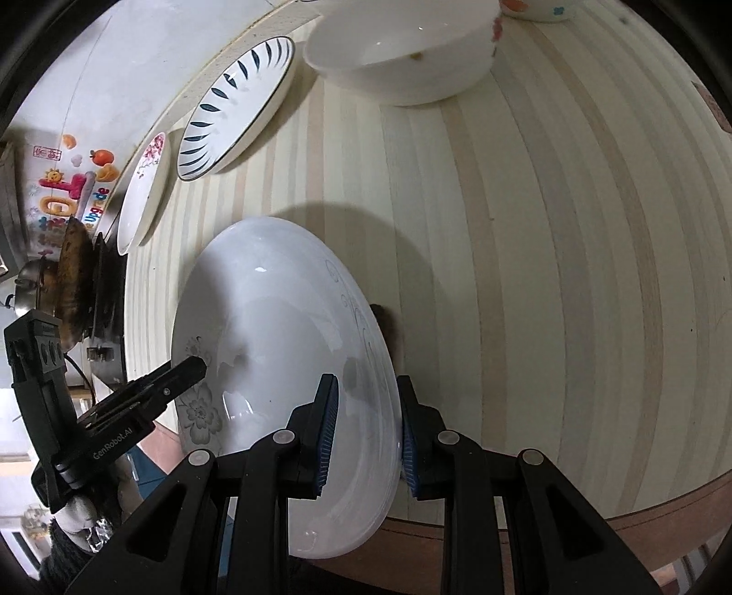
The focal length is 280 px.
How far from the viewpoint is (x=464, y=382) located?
126 mm

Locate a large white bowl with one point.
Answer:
(402, 50)

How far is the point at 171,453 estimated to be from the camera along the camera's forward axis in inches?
10.83

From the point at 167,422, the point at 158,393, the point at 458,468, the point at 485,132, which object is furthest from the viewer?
the point at 167,422

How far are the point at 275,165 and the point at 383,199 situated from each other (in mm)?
104

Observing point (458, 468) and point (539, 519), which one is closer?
point (539, 519)

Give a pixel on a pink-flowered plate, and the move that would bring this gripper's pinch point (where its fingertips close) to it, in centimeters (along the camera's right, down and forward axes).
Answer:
(142, 197), offset (-40.5, -24.2, 23.4)

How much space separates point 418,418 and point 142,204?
545 millimetres

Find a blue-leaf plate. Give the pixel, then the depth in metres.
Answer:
(238, 105), 0.231 metres

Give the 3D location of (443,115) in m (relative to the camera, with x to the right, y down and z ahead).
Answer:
(0.046, -0.114, 0.132)

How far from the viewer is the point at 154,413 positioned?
0.133 m

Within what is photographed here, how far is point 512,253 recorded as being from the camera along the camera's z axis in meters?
0.117

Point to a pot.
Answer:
(68, 283)

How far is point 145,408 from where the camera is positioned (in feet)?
0.413

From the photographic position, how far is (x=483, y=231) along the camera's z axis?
0.405 ft

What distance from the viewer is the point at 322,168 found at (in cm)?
16.9

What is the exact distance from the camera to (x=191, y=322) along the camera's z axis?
0.199 m

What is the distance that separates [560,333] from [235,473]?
0.452 ft

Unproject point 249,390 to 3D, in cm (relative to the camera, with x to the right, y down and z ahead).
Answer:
(-8.5, 5.9, 19.1)

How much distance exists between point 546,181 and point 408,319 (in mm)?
102

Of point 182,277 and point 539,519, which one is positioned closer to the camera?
point 539,519
